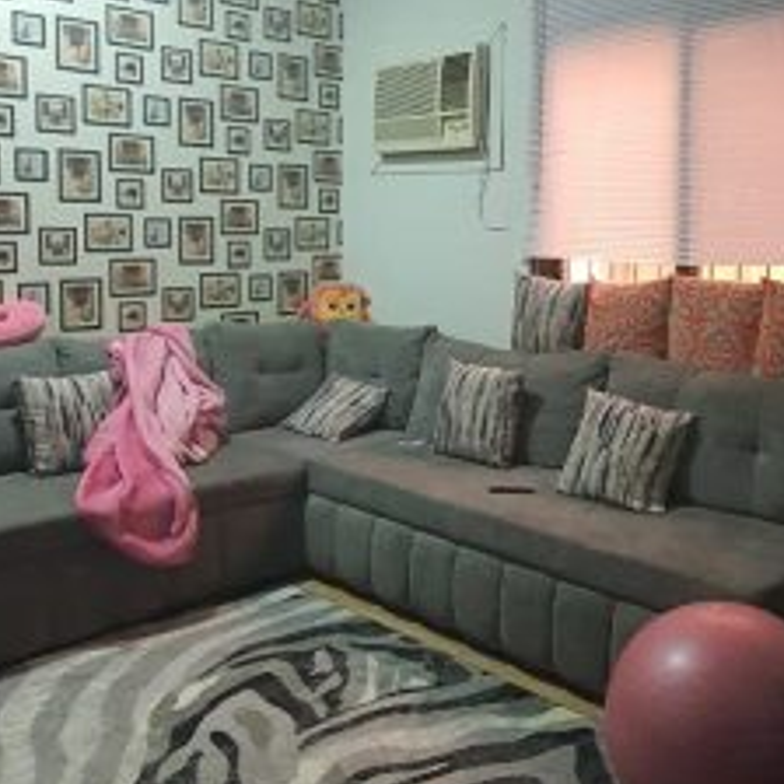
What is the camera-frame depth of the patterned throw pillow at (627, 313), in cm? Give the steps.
Edge pixels: (584, 320), (668, 320)
True span parallel to the image plane ≈ 30.1 cm
Apparent span = 668 - 584 = 84 px
Focal length ≈ 890 px
Depth = focal length · true span / apparent span = 890 · 30.1 / 84 = 318.9 cm
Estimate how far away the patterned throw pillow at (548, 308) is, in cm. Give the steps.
Edge pixels: (547, 277), (547, 352)
True span parallel to the image plane ≈ 29.1 cm
Apparent span = 352 - 277 = 75 px
Depth = focal length · true span / apparent span = 890 · 29.1 / 75 = 345.3 cm
